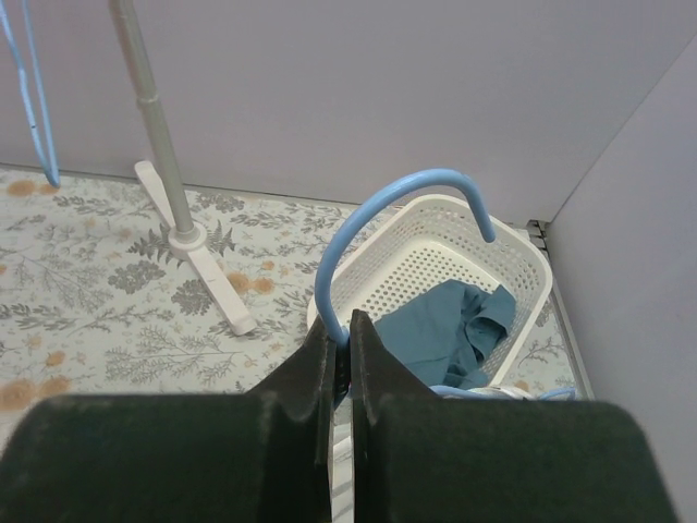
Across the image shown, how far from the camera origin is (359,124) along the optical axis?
66.4 cm

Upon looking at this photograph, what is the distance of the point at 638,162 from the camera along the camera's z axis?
0.614 m

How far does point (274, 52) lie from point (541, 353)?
0.578 metres

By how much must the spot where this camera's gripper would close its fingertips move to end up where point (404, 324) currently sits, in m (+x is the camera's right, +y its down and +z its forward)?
(0.075, 0.057, 0.418)

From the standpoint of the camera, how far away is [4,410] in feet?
1.574

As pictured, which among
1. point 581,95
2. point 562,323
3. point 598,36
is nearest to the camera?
point 598,36

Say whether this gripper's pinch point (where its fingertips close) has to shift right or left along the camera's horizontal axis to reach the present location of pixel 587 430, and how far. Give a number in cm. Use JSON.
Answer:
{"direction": "right", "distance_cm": 2.0}

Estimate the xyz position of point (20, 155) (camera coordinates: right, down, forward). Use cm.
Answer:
(-54.7, -18.5, 70.4)

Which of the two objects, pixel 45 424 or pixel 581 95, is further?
pixel 581 95

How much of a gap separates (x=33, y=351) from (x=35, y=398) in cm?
6.4

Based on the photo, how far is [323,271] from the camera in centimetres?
11.7

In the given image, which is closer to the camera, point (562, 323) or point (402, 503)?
point (402, 503)

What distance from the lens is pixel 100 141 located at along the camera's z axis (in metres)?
0.688

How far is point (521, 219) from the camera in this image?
0.822m

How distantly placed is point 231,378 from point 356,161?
0.399 meters

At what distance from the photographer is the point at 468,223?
692 millimetres

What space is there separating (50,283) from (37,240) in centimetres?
8.7

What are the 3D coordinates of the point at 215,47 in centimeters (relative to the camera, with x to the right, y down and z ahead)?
(-18.1, -29.5, 57.3)

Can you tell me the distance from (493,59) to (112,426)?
0.660 metres

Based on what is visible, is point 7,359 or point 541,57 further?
point 541,57

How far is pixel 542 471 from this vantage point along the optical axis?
0.101 feet

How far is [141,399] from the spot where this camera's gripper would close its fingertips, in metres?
0.116

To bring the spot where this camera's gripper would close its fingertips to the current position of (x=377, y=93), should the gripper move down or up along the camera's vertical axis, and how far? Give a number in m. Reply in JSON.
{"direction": "up", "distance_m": 0.272}

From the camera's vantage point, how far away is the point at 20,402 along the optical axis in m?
0.487

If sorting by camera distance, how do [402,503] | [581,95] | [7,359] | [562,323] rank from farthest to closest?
[562,323] > [581,95] > [7,359] > [402,503]

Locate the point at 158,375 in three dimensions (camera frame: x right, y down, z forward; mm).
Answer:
(-237, 136, 530)

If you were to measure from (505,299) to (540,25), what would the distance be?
0.367 metres
